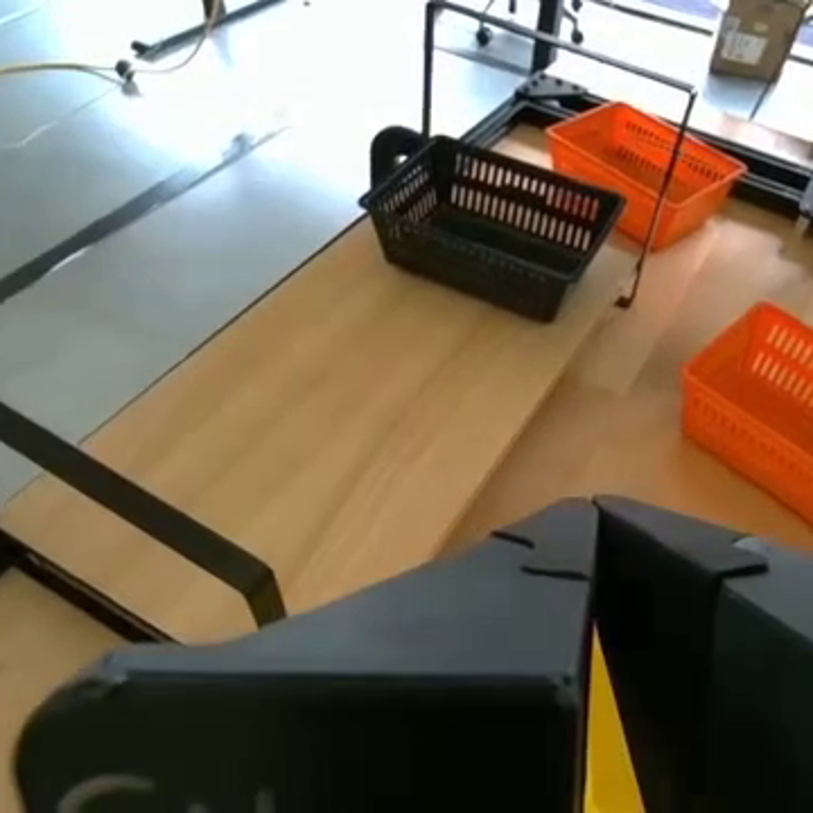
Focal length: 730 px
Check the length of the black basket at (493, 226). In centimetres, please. 16.5 cm
